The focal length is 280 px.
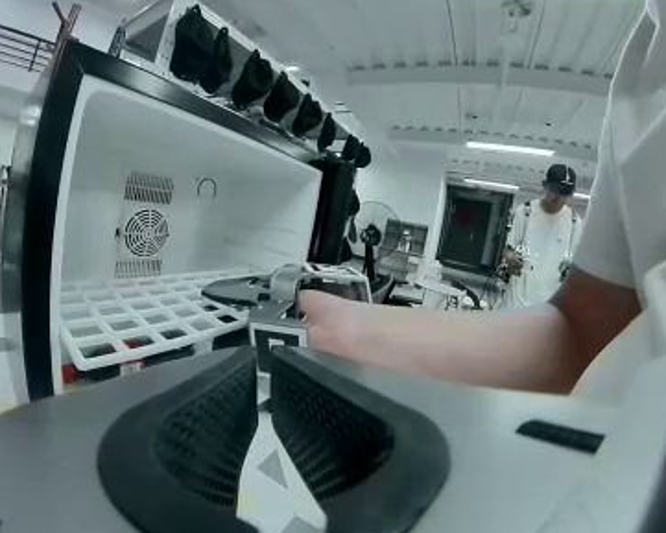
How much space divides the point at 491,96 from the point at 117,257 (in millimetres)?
3847

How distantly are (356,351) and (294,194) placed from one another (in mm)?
303

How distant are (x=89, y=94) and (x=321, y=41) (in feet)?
9.793

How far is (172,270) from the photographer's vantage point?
0.454 meters

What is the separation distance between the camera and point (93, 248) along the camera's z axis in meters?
0.309

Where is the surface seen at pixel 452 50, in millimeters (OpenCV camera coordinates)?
(1240, -1932, 2145)

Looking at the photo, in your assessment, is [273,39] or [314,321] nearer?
[314,321]

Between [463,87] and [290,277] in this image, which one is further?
[463,87]

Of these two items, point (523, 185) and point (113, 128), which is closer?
point (113, 128)

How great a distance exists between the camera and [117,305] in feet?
0.791

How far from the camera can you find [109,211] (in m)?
0.317

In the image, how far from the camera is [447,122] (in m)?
3.837

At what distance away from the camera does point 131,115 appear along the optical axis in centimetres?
17.8

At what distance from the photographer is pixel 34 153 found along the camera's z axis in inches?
4.06

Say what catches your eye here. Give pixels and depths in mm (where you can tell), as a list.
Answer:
- round vent (144, 231): 378 mm
- person (548, 235)
- fridge (32, 227): 116 mm
- bare forearm (449, 340)

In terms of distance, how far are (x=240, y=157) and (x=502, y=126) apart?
4531 millimetres

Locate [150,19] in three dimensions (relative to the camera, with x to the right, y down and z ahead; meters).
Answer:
(-0.683, -0.985, 0.679)

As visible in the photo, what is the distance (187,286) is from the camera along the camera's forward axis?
33.1 centimetres
